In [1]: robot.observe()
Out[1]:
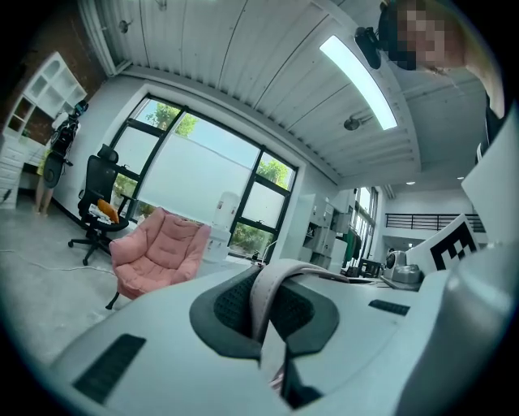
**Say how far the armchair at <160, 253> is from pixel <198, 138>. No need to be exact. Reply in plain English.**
198 cm

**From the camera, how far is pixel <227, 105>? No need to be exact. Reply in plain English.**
It's about 175 cm away.

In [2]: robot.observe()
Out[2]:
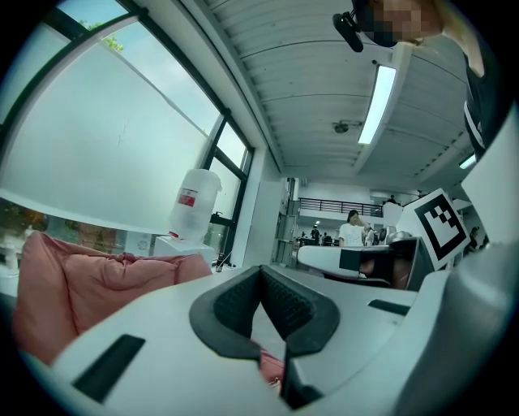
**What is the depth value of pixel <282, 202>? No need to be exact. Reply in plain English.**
About 202 cm.

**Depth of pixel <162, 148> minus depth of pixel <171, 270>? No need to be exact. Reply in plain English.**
About 55 cm further away.

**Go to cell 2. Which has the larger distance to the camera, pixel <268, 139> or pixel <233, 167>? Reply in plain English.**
Pixel <268, 139>, by depth.

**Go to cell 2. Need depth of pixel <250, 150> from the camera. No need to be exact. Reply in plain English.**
Pixel <250, 150> sits about 236 cm away.

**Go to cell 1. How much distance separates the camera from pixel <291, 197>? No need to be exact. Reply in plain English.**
257 cm, roughly.

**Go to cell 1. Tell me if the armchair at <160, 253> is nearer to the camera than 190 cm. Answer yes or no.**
Yes

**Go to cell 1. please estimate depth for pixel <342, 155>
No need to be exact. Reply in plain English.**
222 cm, roughly.

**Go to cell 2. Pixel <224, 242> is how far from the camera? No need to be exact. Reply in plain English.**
Around 201 cm.

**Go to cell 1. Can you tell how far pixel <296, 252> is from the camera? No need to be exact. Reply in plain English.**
I'd say 191 cm.

